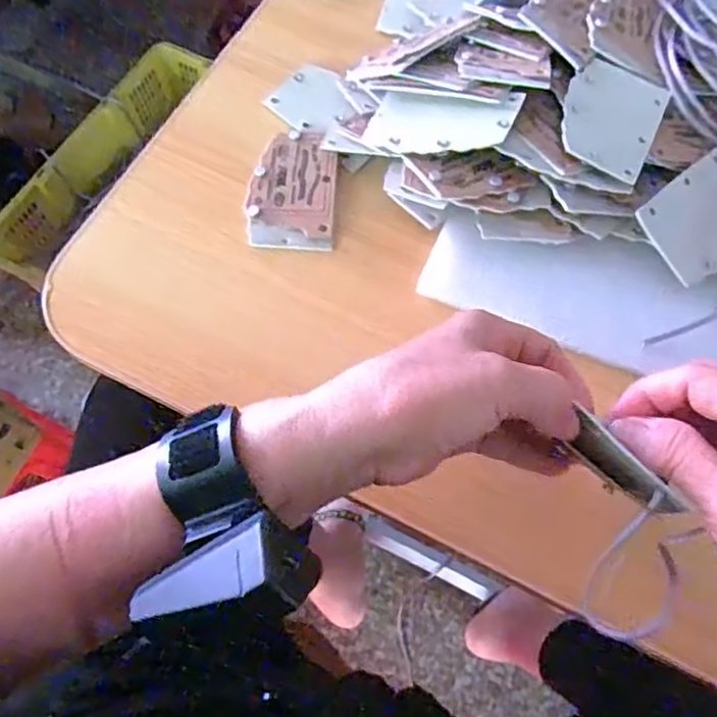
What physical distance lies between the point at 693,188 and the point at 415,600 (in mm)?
749

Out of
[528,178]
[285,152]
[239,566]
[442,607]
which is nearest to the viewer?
[239,566]

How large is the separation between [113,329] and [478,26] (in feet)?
0.983

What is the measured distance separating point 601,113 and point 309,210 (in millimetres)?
181

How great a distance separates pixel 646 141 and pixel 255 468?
11.50 inches

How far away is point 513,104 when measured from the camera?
14.22 inches

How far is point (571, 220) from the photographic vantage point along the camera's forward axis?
36.7cm

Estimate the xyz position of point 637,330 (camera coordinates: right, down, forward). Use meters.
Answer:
(0.159, -0.016, 0.362)

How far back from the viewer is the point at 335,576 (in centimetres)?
81.8

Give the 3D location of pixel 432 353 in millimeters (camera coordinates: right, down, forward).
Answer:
(30, -2, 255)

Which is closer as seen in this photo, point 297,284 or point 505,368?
point 505,368

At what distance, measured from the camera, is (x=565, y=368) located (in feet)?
0.985

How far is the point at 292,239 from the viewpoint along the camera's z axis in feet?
1.287

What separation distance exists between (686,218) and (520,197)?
0.322 ft

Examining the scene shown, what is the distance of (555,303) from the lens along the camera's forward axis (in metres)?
0.375

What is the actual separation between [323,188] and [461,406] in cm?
20.6

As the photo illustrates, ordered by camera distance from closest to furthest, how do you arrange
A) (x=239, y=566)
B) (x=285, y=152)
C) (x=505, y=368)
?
1. (x=239, y=566)
2. (x=505, y=368)
3. (x=285, y=152)

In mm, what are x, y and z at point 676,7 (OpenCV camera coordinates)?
(215, -237, 433)

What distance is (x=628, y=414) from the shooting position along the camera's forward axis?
0.271 m

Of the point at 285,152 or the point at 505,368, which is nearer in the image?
the point at 505,368

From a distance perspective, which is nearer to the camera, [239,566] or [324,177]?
[239,566]

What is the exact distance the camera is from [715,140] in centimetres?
39.0

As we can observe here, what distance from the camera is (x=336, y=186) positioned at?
0.402 m
